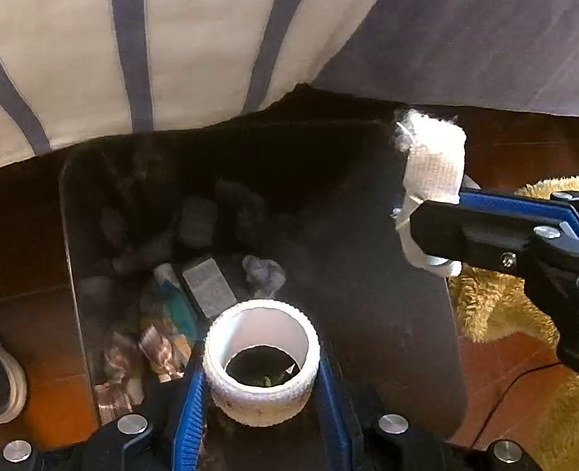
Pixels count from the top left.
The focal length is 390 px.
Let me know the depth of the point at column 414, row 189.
12.3cm.
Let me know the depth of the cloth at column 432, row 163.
11.3cm.
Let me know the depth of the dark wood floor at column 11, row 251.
33.1cm.
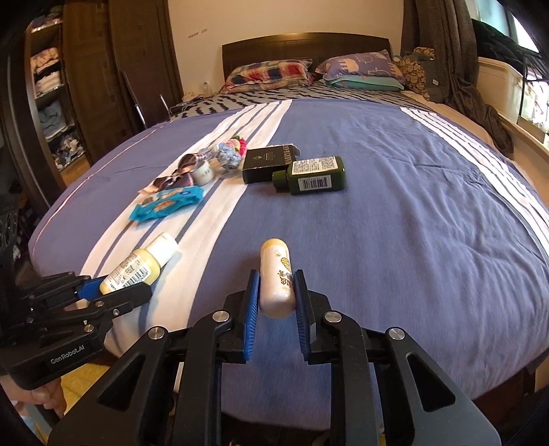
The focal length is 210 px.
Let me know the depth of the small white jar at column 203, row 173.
28.2cm.
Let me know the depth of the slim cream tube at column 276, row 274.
11.4cm.
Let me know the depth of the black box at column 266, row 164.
26.6cm.
